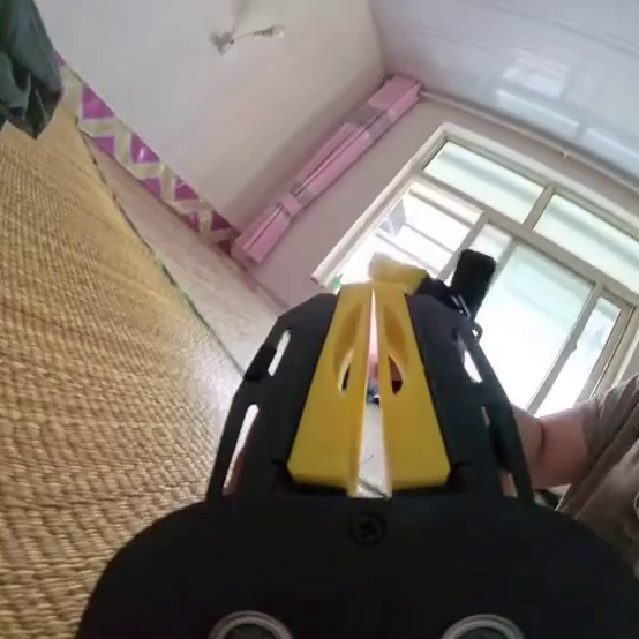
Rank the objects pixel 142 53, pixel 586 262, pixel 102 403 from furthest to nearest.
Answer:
1. pixel 586 262
2. pixel 142 53
3. pixel 102 403

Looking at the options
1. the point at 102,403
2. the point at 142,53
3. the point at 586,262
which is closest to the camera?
the point at 102,403

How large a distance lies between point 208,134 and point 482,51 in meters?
2.963

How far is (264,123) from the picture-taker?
312.8 centimetres

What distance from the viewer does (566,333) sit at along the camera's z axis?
270.2 cm

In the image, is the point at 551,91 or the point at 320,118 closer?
the point at 551,91

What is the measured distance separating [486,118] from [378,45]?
67.30 inches

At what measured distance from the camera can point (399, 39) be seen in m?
2.901

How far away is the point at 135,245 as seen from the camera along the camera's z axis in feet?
3.211

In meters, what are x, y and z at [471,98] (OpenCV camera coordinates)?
(1.768, -2.685, 3.066)

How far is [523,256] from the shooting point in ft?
9.875

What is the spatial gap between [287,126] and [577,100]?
10.430 feet

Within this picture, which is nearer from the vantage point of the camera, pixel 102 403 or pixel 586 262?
pixel 102 403

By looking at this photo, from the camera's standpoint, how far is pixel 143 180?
264.6 centimetres

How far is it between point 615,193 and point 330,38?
3.733 metres

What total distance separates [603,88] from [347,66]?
2901 millimetres

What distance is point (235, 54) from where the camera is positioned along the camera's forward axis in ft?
7.821

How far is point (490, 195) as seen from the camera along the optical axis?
326.6cm

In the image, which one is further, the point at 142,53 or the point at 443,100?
the point at 443,100

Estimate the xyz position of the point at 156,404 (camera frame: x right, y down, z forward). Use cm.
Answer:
(-26.9, 14.1, 50.1)

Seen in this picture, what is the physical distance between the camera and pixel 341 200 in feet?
11.910

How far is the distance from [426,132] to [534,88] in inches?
57.78

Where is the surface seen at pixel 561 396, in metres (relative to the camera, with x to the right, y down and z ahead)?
(2.359, 0.850, 2.629)
